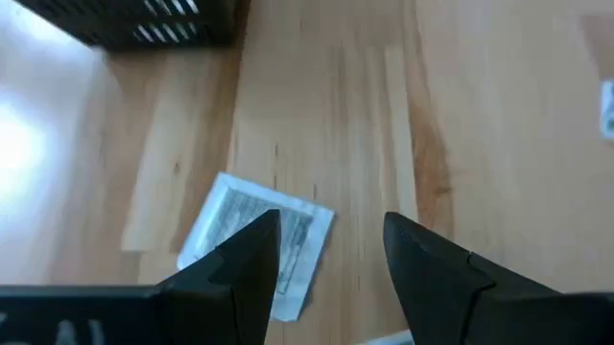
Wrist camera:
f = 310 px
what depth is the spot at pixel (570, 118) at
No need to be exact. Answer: It's 5 in away.
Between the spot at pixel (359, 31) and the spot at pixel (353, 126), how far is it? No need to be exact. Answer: Somewhere around 2 in.
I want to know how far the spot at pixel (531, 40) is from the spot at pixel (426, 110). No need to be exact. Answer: Just about 3 in.
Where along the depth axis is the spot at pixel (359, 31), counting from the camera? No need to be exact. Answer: 7 in, roughly.
